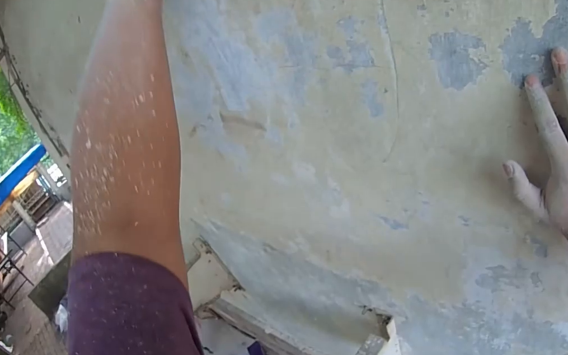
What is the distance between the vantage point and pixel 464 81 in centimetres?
25.1

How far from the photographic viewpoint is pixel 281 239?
0.66m

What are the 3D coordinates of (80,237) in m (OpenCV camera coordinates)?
(-0.130, 0.037, 0.189)

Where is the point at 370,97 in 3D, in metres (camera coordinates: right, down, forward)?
(0.084, -0.079, 0.324)

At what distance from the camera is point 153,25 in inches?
9.21

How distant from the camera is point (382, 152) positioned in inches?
14.02

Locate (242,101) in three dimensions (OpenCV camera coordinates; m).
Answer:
(-0.057, -0.103, 0.458)

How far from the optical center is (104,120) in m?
0.20

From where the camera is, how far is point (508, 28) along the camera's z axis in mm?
198

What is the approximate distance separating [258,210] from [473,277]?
38.7 centimetres

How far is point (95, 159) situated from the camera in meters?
0.20

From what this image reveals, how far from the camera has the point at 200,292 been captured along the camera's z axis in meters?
1.01

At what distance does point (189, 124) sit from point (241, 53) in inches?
9.11

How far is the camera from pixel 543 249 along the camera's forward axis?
0.933 feet
